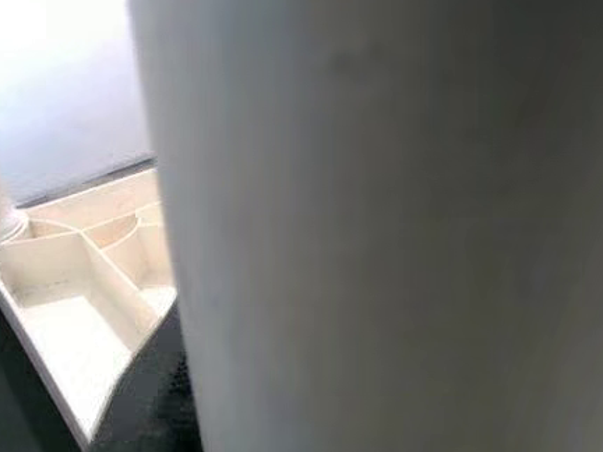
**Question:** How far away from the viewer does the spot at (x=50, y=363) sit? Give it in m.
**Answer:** ~0.252 meters

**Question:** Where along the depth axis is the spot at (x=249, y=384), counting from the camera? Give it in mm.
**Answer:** ~65 millimeters

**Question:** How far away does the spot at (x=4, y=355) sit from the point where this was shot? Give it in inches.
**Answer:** ~10.6 inches

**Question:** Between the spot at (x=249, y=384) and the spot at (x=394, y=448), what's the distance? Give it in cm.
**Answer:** ~1.8 centimeters

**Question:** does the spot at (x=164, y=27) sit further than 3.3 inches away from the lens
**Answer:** no

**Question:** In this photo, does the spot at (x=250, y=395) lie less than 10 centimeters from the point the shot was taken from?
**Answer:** yes

